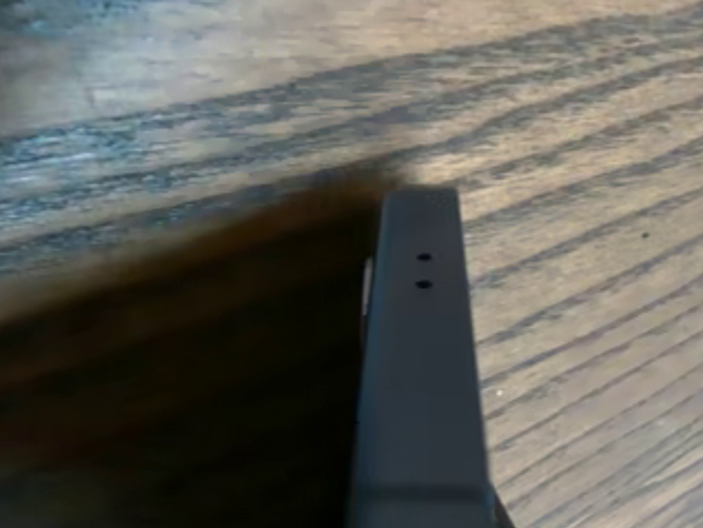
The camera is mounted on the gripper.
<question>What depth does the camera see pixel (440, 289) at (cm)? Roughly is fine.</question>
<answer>~7 cm.</answer>
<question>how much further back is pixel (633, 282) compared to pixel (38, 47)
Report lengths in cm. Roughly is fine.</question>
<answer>~6 cm.</answer>
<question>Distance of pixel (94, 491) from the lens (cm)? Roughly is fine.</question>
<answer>~7 cm.</answer>
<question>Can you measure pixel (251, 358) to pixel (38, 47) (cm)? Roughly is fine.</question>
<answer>~4 cm.</answer>
